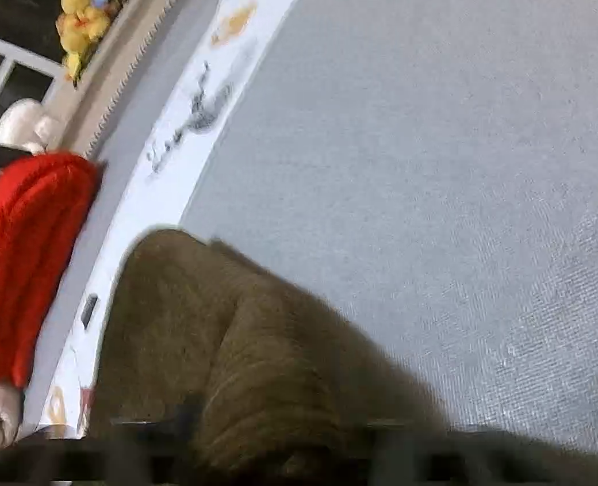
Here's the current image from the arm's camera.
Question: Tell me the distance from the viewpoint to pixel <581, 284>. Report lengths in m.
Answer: 0.118 m

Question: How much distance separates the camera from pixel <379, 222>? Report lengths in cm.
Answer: 20.3 cm

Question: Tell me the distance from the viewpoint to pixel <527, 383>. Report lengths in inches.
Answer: 4.7 in

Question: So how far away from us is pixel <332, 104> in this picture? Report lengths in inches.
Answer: 10.9 in

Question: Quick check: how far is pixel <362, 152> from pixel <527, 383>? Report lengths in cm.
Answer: 15.1 cm

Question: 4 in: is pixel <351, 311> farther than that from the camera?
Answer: yes

